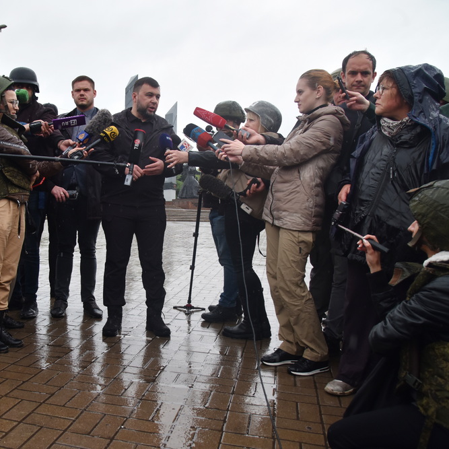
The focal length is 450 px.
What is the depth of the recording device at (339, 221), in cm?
235.0
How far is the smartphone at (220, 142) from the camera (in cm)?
258.0
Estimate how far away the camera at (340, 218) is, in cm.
235.0
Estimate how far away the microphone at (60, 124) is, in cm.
286.0
